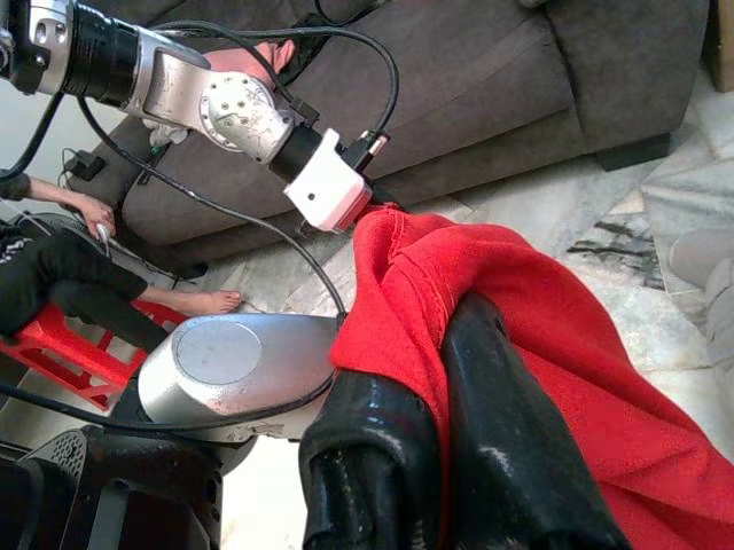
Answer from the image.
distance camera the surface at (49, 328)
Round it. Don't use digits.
One hundred thirty-six centimetres.
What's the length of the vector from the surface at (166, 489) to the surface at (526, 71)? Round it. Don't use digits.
Eighty-five centimetres.
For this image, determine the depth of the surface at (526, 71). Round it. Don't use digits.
Eighty-three centimetres.
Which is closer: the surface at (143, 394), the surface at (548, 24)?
The surface at (143, 394).
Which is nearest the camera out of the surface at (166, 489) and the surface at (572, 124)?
The surface at (166, 489).
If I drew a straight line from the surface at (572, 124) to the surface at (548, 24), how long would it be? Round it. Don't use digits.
Twenty-one centimetres.
